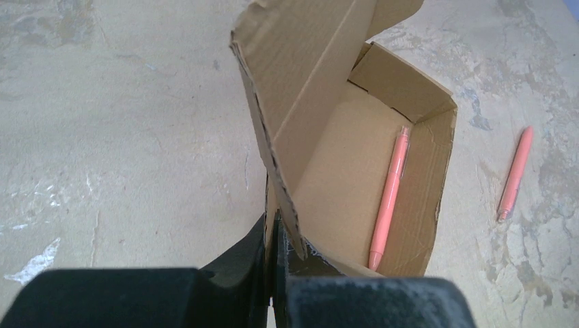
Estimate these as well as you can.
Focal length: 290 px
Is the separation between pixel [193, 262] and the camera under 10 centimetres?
No.
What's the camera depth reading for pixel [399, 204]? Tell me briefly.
It's about 25.4 centimetres away.
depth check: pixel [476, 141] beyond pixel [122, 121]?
Yes.
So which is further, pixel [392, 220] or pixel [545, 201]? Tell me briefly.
pixel [545, 201]
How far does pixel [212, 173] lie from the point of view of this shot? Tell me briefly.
About 22.7 centimetres from the camera.
